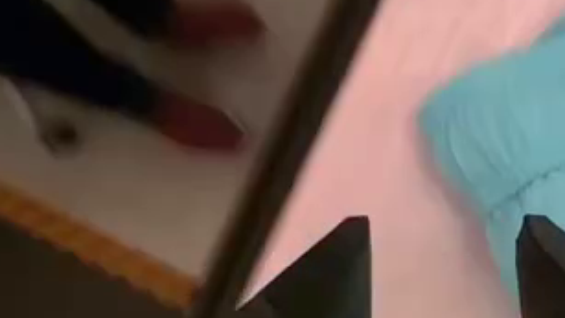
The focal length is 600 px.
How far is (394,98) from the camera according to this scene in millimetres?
235

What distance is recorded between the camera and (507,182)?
0.212 m

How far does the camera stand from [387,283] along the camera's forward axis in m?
0.221

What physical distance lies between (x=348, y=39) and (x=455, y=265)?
10.2 cm

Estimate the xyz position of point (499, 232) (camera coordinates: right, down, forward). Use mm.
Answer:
(80, 27, 208)

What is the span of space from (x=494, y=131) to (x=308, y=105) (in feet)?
0.253

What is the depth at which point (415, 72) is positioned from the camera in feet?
0.767

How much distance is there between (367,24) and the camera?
0.803 ft

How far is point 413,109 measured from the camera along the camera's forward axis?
0.231 metres

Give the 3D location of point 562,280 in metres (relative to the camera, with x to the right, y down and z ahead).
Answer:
(0.038, 0.017, 0.077)

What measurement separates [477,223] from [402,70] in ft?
0.225

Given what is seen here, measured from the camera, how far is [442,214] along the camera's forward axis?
0.719ft

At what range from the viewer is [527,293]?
0.091 m

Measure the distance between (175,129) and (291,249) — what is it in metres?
0.840

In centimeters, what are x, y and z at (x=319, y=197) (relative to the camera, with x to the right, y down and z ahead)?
(1.5, 1.5, 23.8)

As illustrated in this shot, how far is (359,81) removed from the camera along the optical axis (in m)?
0.242
